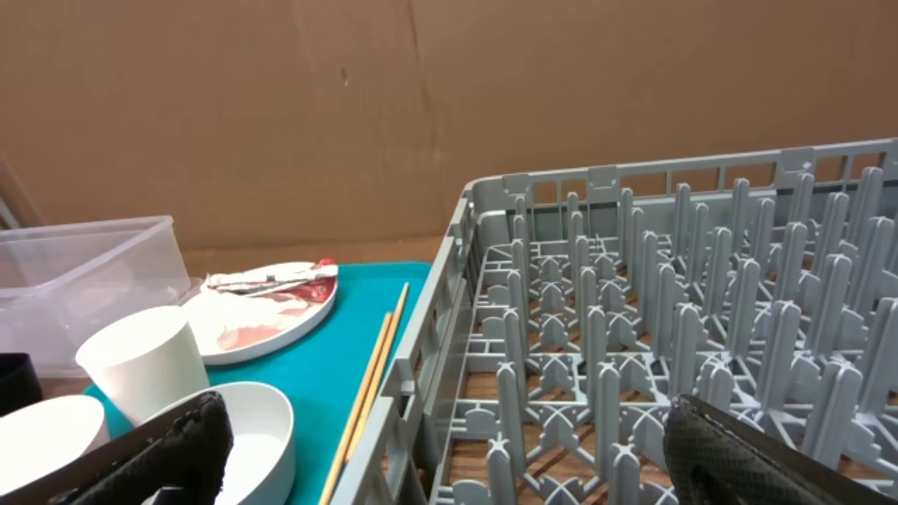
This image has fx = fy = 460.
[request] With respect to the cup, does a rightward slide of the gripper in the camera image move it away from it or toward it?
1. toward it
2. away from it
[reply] 2
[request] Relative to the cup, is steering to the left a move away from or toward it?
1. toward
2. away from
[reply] 1
